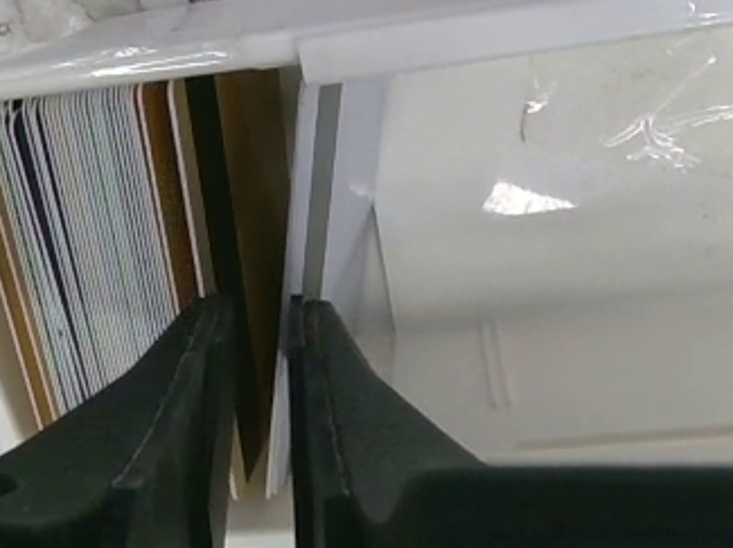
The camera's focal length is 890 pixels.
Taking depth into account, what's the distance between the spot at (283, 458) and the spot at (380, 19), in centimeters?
8.6 cm.
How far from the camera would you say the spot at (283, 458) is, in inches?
6.6 in.
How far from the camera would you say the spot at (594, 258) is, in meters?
0.205 m.
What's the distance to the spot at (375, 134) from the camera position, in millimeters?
191 mm.
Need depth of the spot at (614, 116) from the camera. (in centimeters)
18.8 cm.
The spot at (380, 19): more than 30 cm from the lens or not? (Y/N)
N.
